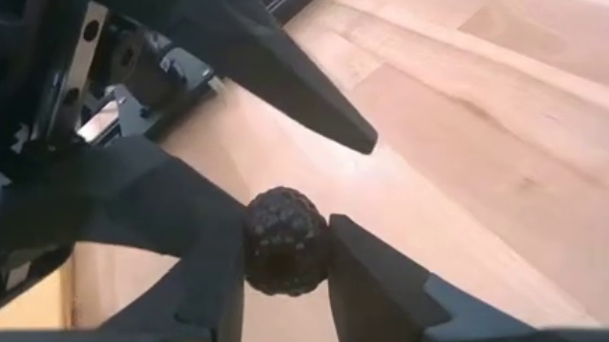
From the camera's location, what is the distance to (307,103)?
0.11 meters

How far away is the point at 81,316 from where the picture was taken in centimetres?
35.0

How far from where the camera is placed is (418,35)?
0.34 meters

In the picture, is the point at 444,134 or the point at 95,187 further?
the point at 444,134

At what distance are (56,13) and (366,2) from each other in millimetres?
339

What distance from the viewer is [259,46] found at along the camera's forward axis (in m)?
0.11

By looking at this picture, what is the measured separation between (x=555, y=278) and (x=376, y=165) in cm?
11.6

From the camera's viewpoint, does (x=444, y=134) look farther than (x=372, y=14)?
No

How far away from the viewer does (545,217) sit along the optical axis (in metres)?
0.22

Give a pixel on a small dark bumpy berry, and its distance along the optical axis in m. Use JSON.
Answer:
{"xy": [287, 239], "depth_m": 0.100}

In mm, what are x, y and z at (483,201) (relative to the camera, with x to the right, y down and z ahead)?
(90, 15, 240)

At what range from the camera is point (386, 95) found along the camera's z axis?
1.058 feet

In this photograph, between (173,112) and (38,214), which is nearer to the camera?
(38,214)

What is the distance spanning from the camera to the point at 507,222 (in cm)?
22.8

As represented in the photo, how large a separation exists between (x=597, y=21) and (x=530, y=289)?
163mm

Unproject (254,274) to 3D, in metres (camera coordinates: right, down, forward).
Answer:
(-0.011, 0.023, 0.101)

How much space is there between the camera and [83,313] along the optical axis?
0.35 metres

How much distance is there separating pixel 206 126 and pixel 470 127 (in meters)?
0.24
